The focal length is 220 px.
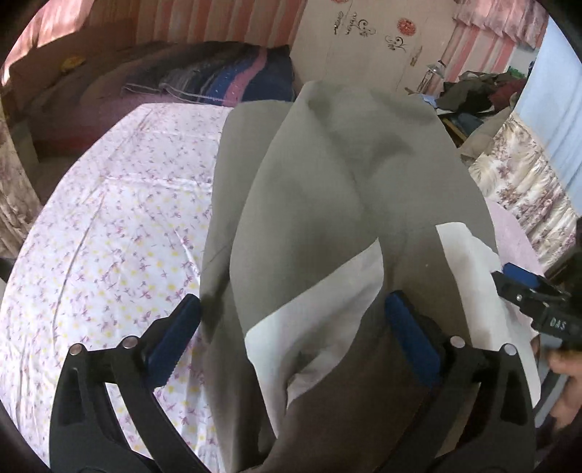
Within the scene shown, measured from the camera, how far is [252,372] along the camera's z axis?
0.092 meters

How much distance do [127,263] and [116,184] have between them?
0.085 metres

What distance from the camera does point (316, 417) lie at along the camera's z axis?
0.252 feet

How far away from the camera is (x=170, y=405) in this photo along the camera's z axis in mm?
79

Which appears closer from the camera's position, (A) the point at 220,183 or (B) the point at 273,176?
(B) the point at 273,176

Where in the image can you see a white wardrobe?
[364,44]

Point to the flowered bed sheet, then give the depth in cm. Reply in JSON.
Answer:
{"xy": [109, 237], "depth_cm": 12.4}

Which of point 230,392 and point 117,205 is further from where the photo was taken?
point 117,205

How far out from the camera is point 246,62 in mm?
1217

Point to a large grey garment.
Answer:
(346, 182)

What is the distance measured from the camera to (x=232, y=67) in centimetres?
104.8

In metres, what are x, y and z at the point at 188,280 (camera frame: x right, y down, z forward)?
(-0.063, 0.029, 0.127)

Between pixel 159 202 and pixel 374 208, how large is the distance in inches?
6.19

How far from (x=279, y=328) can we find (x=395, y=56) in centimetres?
264.5

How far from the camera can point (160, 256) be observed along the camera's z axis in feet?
0.426

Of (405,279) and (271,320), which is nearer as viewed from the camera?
(271,320)

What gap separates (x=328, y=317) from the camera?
9.4 centimetres

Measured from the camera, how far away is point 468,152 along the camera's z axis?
0.807 meters

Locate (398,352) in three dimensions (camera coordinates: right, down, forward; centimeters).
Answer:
(5.3, 5.9, 9.1)

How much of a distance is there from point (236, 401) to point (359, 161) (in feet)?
0.524
